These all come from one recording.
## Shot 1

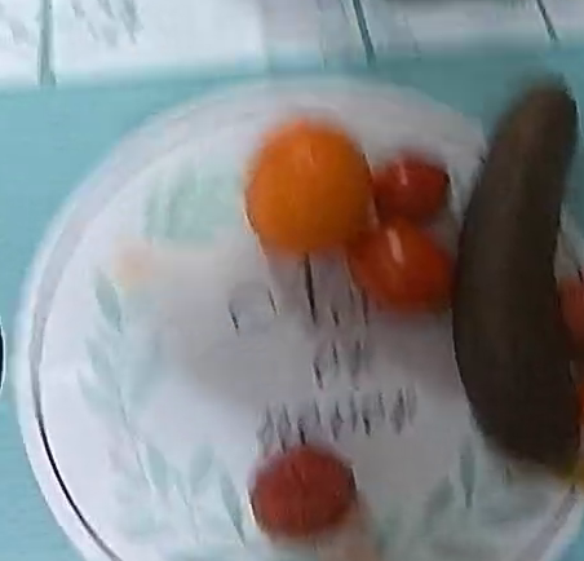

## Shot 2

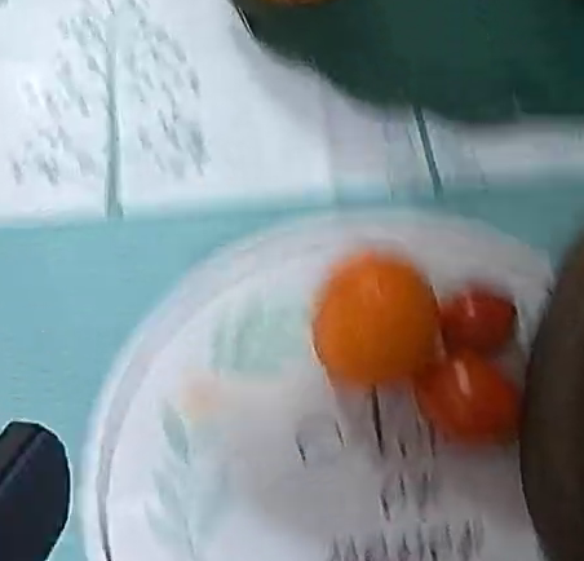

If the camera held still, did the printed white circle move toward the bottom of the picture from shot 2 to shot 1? no
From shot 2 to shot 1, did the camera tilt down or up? down
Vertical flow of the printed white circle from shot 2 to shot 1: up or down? up
